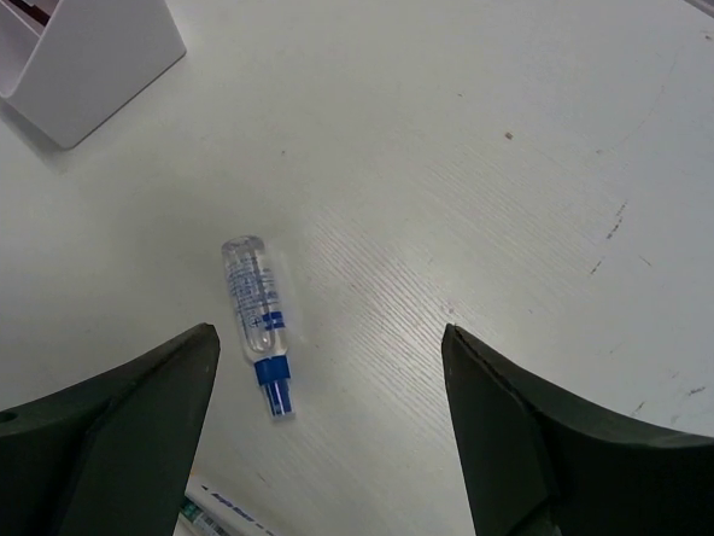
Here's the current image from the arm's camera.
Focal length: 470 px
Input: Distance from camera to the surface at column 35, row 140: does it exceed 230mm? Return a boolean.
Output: true
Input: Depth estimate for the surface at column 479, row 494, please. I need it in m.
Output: about 0.108m
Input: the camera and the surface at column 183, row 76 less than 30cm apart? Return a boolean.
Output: false
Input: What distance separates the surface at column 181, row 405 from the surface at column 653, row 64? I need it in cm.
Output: about 47.1cm
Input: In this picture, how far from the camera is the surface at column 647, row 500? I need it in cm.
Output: about 5.3cm
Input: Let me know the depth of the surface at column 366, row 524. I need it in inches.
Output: about 12.0in
